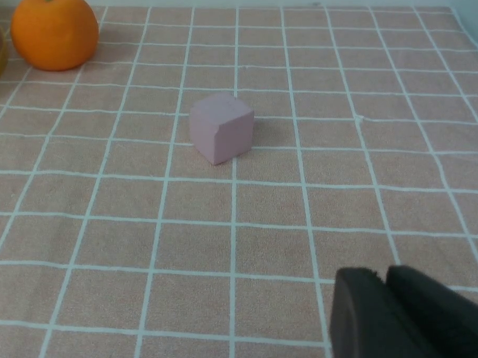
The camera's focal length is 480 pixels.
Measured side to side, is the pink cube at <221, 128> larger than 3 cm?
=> Yes
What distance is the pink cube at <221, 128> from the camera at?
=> About 12.9 in
